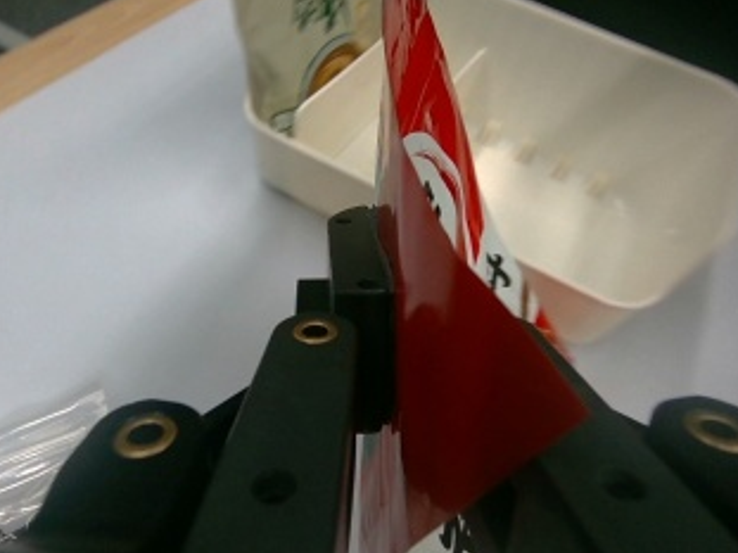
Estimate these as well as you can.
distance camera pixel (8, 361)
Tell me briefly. Looking through the camera, pixel (8, 361) is about 22.0 cm away.
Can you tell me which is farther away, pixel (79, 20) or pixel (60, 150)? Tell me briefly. Of pixel (79, 20) and pixel (60, 150), the one farther from the camera is pixel (79, 20).
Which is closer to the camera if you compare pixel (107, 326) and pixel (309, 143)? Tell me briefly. Out of pixel (107, 326) and pixel (309, 143), closest to the camera is pixel (107, 326).
